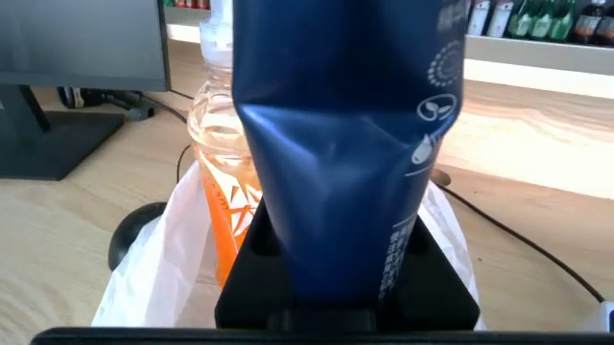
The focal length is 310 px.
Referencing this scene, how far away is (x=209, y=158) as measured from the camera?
0.181 metres

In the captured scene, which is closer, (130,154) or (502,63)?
(502,63)

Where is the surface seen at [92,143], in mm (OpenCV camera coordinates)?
(-331, -44, 479)

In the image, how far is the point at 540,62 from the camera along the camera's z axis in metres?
0.288

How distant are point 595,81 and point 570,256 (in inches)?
7.43

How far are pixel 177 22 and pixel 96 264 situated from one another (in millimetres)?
291

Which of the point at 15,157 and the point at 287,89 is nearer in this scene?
the point at 287,89

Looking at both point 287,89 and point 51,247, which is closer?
point 287,89

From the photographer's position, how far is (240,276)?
76 millimetres

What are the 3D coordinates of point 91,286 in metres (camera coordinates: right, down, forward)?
(-0.196, 0.103, 0.282)

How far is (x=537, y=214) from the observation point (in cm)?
40.1

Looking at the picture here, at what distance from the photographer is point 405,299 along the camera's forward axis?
70 millimetres

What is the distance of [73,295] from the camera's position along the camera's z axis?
27.4cm

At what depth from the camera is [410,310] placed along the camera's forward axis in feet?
0.222

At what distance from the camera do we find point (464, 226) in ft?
1.225

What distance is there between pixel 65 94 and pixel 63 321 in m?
0.473

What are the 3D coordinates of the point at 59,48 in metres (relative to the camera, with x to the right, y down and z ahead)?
(-0.315, -0.157, 0.395)

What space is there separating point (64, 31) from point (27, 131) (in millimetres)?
200

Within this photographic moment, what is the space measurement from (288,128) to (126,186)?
0.434 m

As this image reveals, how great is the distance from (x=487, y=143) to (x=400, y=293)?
1.390ft

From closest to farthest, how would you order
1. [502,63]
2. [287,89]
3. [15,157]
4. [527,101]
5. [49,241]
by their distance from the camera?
[287,89] < [502,63] < [49,241] < [527,101] < [15,157]

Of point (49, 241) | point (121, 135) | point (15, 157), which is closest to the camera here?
point (49, 241)

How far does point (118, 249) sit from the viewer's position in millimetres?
298
